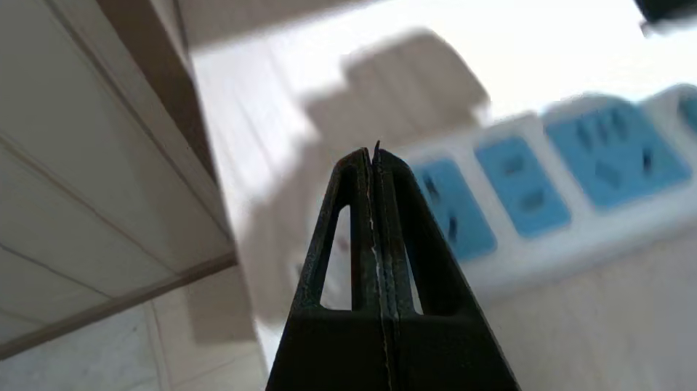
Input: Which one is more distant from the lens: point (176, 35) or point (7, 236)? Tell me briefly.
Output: point (7, 236)
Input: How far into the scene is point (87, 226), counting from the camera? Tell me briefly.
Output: 0.657 m.
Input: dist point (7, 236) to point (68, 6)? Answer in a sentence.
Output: My estimate is 0.369 m.
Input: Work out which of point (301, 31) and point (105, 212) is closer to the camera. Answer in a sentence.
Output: Pretty sure it's point (301, 31).
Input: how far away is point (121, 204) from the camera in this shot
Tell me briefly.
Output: Somewhere near 0.647 m.
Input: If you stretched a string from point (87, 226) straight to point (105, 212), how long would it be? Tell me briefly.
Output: Just about 0.037 m.
